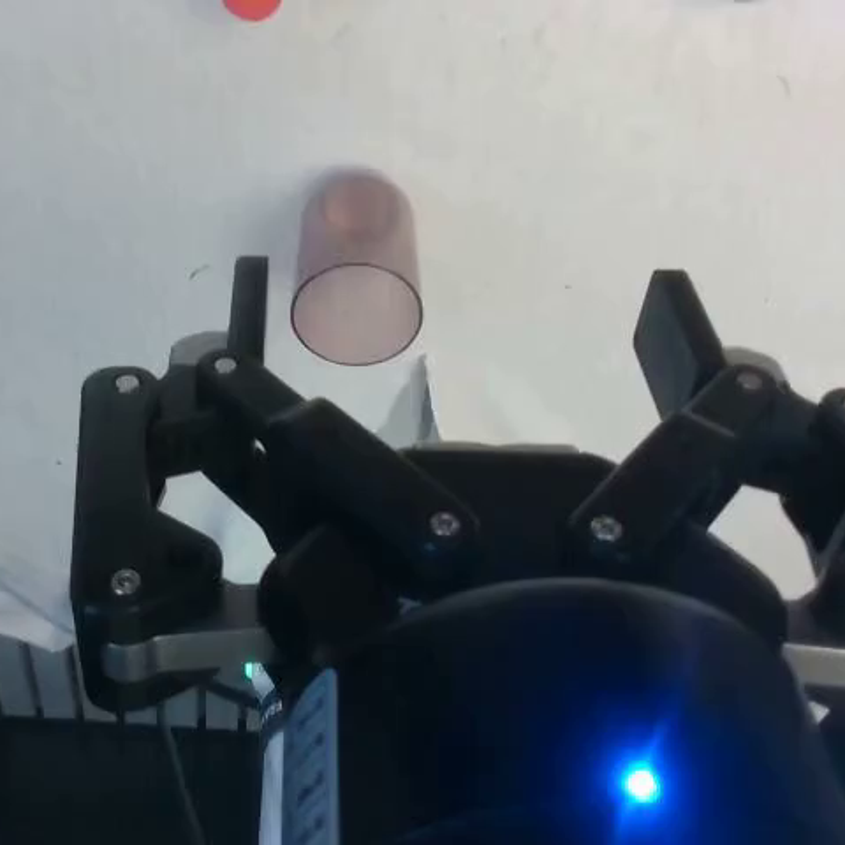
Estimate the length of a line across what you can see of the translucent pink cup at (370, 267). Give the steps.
Physical size ~ 6.7 cm
Endpoints: (296, 267), (418, 267)
Apparent size = 418 - 296 = 122 px
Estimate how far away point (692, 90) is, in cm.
55.5
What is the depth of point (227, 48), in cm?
55.1
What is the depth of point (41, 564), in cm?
88.4
